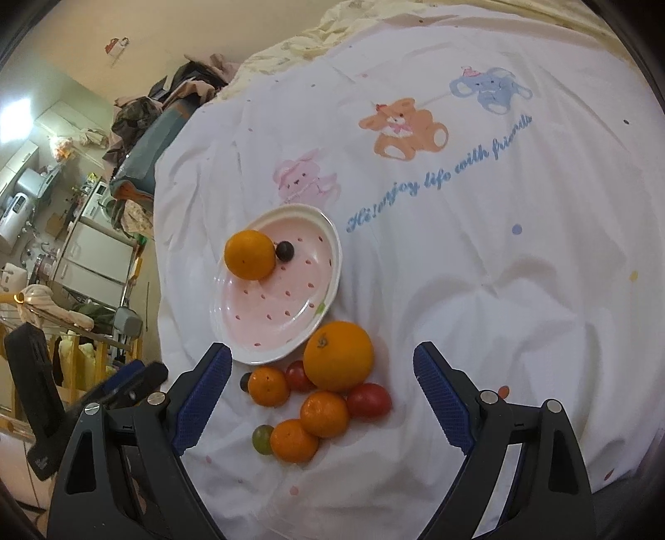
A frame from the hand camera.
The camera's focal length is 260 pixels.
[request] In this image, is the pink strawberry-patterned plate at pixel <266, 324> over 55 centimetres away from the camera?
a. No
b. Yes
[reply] a.
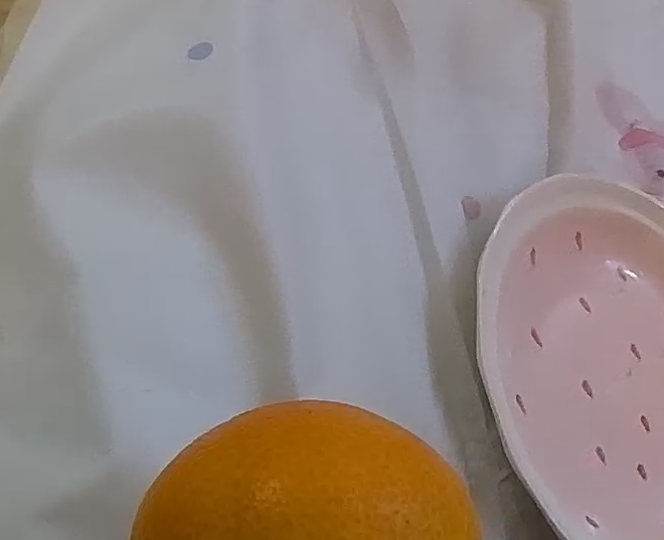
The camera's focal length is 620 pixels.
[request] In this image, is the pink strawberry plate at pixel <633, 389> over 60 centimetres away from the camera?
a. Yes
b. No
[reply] b.
